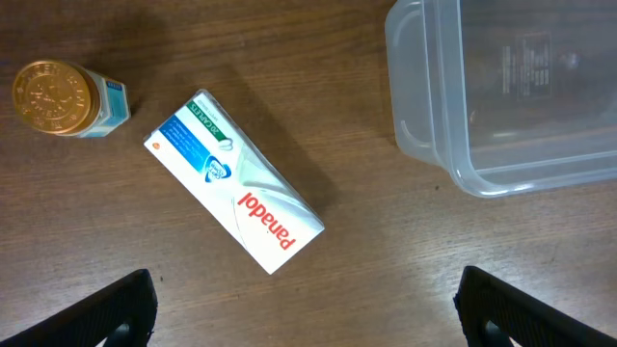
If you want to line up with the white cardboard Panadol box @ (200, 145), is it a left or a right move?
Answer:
Left.
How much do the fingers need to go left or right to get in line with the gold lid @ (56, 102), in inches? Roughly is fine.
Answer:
Left 5 in.
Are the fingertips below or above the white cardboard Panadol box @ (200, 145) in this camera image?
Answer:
Below.
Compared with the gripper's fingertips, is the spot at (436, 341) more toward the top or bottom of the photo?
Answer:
Bottom.
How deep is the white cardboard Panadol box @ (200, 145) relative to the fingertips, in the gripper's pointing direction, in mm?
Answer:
About 113 mm.
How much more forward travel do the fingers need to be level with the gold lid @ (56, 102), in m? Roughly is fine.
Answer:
About 0.09 m.
